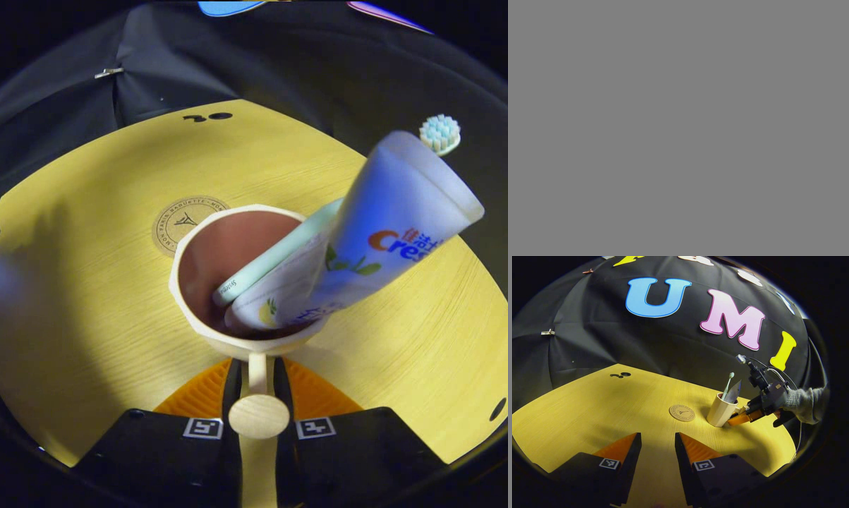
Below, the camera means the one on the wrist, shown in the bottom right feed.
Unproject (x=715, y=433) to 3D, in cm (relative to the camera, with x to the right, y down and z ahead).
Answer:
(11.2, 17.6, 29.7)

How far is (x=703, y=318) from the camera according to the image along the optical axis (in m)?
0.456

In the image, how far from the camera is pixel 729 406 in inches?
12.13

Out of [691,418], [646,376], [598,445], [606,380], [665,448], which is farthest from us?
[646,376]

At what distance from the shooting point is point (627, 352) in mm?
565

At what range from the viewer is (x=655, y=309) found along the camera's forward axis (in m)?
0.423

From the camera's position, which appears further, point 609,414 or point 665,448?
point 609,414

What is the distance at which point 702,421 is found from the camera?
346 mm

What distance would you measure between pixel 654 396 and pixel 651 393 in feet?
0.080

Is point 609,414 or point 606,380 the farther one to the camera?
point 606,380

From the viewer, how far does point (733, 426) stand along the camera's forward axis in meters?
0.360

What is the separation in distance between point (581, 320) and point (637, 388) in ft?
1.976

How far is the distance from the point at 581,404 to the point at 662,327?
1.647 ft

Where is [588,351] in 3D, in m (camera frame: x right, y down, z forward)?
(-0.533, -0.216, 0.477)

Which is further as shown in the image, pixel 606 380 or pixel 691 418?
pixel 606 380

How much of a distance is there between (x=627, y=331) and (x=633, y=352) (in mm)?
137

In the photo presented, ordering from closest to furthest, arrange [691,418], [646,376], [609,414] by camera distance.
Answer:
[609,414] → [691,418] → [646,376]

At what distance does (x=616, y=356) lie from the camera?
57.7 cm

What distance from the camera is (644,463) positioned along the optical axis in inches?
5.93

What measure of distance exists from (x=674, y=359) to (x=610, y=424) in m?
0.467

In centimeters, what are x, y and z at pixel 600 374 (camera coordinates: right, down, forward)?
(-37.1, -4.4, 43.0)

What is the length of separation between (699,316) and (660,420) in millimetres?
531

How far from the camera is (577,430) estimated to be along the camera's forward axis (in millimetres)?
143
